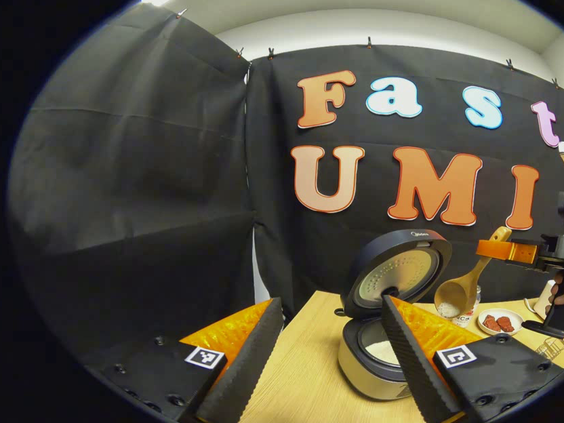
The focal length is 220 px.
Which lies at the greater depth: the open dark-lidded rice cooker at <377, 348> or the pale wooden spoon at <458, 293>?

The open dark-lidded rice cooker is more distant.

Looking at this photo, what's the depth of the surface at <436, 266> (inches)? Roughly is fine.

Depth: 14 in.

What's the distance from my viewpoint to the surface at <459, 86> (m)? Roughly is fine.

It's roughly 0.52 m from the lens.

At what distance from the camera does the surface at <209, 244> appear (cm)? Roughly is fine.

82 cm or so.

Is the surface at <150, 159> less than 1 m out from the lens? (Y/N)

Y

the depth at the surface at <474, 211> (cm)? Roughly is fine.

57 cm from the camera.

